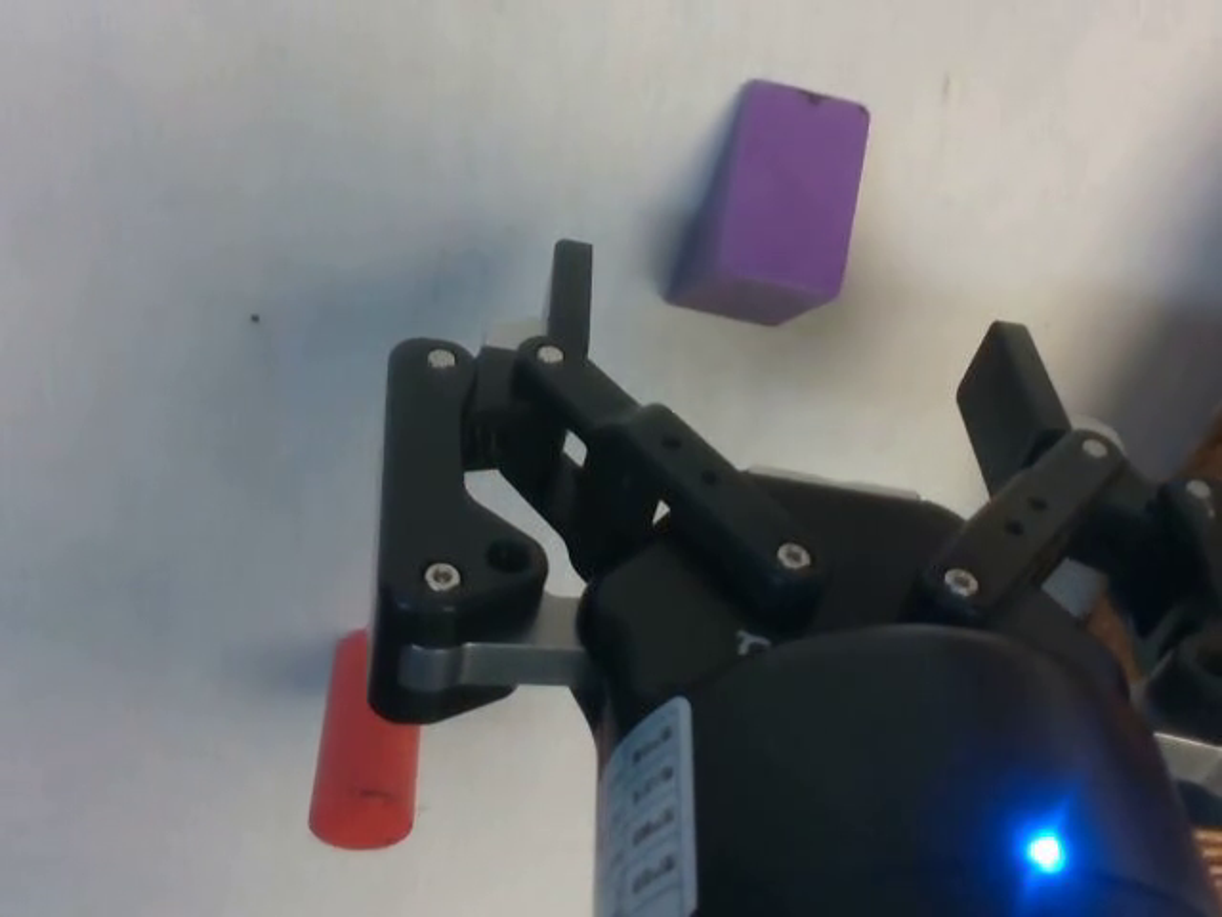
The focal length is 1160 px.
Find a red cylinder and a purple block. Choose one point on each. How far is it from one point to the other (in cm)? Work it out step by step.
Red cylinder: pixel (363, 807), depth ≈ 32.1 cm
Purple block: pixel (766, 253), depth ≈ 24.4 cm
Offset across the image ≈ 17.1 cm
Depth offset = 32.1 - 24.4 = 7.7 cm
Total distance = sqrt(offset across the image^2 + depth offset^2) = sqrt(17.1^2 + 7.7^2) = 18.8 cm
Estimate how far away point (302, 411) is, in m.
0.30
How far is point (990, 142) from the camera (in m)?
0.26
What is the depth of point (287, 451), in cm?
31.3
